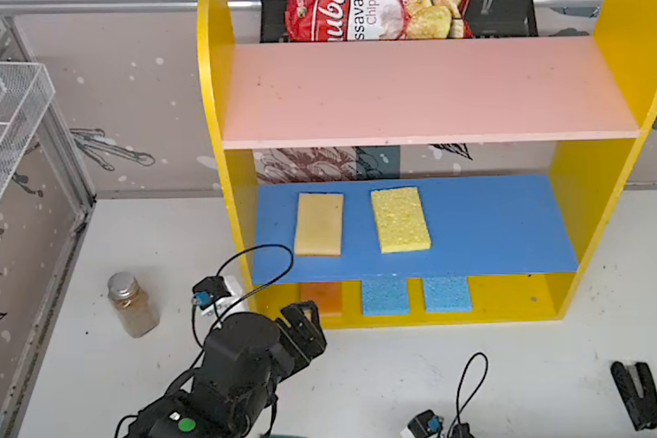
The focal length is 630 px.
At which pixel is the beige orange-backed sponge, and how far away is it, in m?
(318, 231), 0.962 m
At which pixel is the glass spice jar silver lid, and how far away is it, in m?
(138, 314), 0.980 m
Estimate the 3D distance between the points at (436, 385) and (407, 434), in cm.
18.3
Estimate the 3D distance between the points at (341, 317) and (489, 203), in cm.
30.4
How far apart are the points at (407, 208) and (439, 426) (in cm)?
35.9
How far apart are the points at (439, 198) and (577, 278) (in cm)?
24.5
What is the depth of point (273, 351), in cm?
59.9
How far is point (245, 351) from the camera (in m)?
0.58
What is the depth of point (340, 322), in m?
1.03
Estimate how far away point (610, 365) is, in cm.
97.6
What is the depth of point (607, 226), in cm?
86.7
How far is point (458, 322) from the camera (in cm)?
103.6
